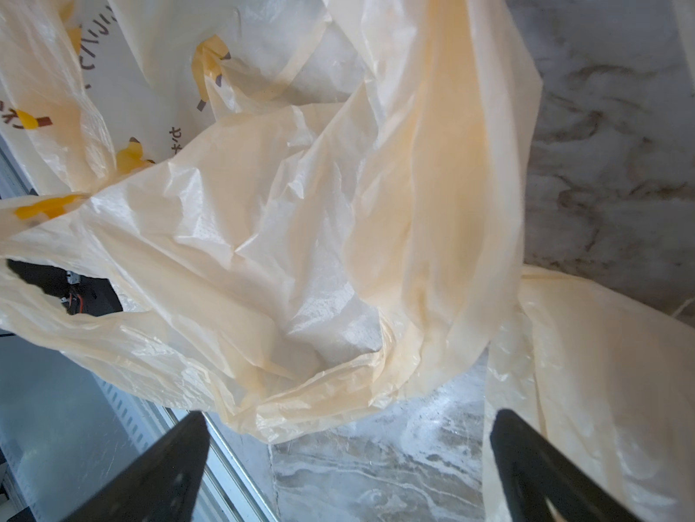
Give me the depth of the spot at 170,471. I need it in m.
0.077 m
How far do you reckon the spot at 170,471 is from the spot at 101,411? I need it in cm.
40.4 cm
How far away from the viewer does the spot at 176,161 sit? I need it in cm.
13.8 cm
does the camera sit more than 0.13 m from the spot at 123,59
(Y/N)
Y
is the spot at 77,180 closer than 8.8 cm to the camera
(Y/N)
N
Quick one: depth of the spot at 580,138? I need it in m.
0.140 m
